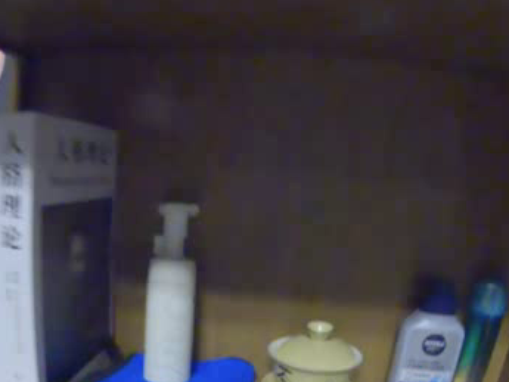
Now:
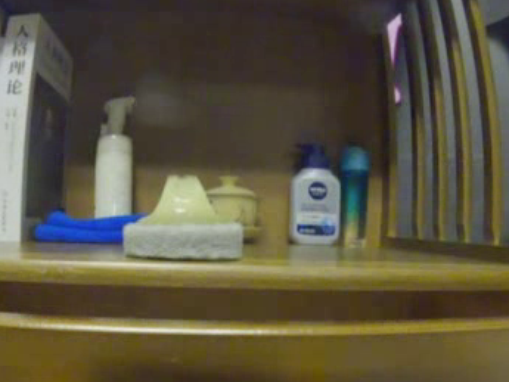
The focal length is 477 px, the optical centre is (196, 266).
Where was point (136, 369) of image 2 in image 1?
out of view
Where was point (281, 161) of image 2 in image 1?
[394, 291]
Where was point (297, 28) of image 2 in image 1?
[436, 89]
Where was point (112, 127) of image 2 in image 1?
[169, 244]
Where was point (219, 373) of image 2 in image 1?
out of view
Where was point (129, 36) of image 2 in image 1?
[195, 96]
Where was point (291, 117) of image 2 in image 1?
[417, 223]
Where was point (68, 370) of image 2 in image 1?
out of view
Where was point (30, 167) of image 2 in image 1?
[49, 335]
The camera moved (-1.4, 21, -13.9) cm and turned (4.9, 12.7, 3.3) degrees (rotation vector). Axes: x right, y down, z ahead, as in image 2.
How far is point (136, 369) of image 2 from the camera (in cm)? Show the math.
In image 1: out of view, so can't triangulate
Estimated depth ≈ 14.2 cm
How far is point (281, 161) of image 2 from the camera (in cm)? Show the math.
In image 1: (394, 291)
Lens distortion: too large to triangulate
Estimated depth ≈ 58.6 cm
